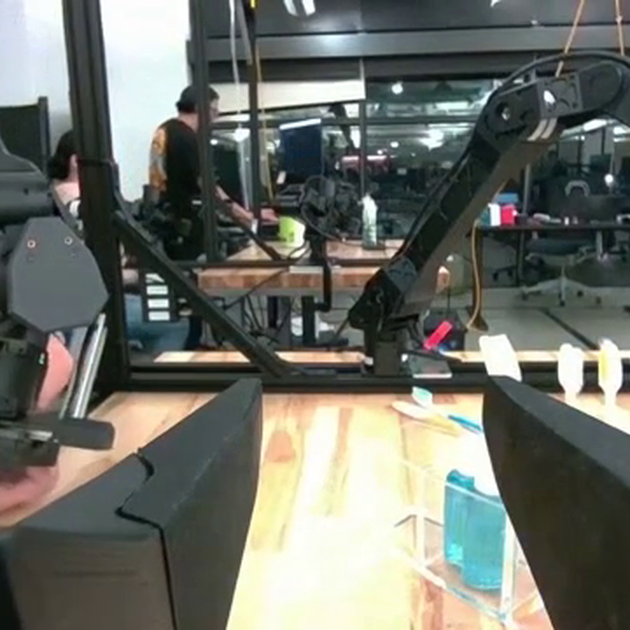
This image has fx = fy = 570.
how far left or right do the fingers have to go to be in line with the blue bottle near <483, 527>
89 mm right

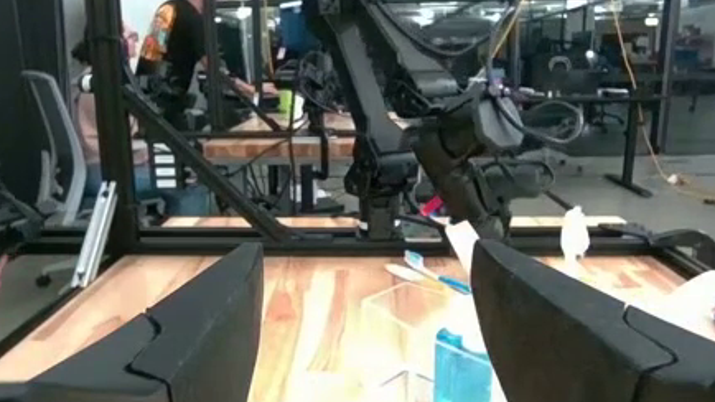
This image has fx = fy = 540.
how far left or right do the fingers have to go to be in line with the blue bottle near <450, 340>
78 mm right

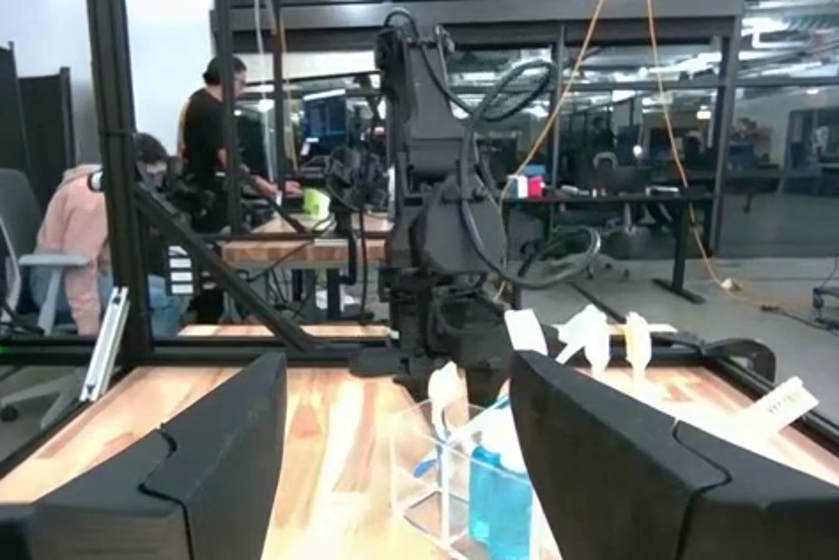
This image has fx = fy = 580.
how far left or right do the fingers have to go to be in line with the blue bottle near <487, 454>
80 mm right

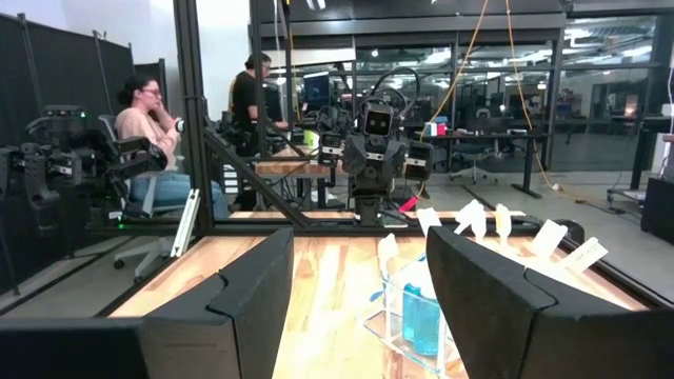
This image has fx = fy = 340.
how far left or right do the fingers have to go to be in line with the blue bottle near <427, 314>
89 mm right

